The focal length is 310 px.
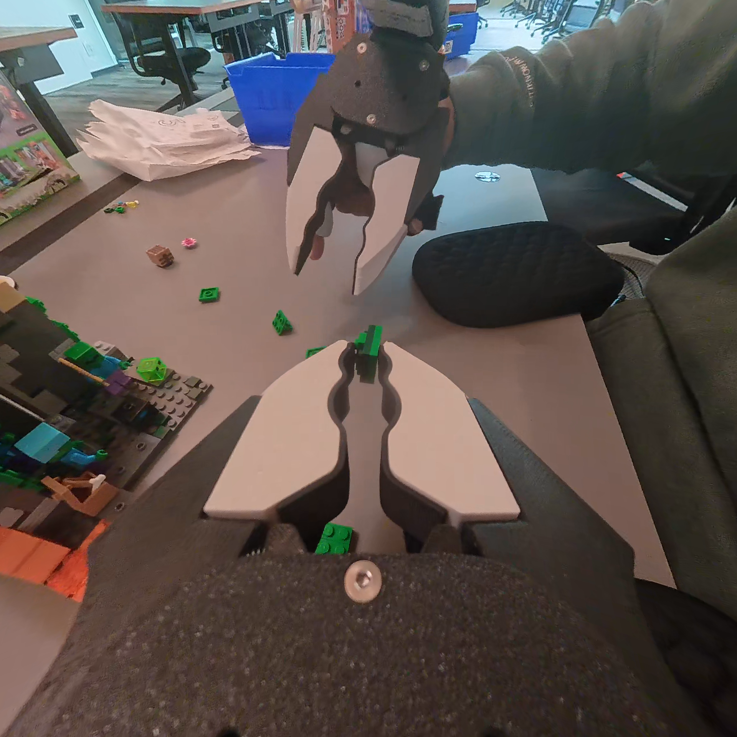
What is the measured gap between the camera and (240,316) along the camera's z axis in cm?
27.6

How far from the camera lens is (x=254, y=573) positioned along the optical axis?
0.163ft

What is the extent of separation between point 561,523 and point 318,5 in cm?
116.2

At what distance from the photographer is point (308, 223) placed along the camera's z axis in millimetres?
207

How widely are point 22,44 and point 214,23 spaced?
5.404 feet

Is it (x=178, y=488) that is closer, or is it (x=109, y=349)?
(x=178, y=488)

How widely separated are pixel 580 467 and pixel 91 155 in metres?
0.755

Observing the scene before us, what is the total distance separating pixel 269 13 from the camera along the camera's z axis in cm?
305.2

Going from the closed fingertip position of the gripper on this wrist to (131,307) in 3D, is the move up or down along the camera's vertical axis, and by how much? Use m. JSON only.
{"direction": "up", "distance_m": 0.047}

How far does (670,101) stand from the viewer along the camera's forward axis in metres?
0.246

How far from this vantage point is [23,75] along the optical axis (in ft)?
4.281

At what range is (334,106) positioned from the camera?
19.6cm

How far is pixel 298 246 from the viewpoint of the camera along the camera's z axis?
21.1cm

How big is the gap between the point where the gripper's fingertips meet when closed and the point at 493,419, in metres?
0.071

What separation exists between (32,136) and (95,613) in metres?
0.643

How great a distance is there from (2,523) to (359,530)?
0.167 meters

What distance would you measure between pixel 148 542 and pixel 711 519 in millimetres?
233

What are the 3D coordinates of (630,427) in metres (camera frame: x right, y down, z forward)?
(0.169, 0.038, 0.199)

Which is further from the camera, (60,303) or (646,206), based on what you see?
(646,206)

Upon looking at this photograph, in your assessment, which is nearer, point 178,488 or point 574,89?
point 178,488

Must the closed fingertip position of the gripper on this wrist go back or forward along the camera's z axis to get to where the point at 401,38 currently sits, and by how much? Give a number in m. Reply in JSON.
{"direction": "forward", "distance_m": 0.042}

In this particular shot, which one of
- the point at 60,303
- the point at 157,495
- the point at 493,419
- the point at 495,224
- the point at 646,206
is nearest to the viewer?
the point at 157,495

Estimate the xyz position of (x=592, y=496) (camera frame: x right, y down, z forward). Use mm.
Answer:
(129, 74, 178)

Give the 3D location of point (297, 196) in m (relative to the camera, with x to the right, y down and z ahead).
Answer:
(-0.047, -0.115, 0.207)

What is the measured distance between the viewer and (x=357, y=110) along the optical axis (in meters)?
0.194

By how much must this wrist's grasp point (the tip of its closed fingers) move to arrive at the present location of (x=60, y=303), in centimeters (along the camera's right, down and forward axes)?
(-28.8, -5.2, 14.7)

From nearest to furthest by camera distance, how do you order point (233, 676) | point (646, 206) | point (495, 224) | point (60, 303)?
point (233, 676) < point (60, 303) < point (495, 224) < point (646, 206)
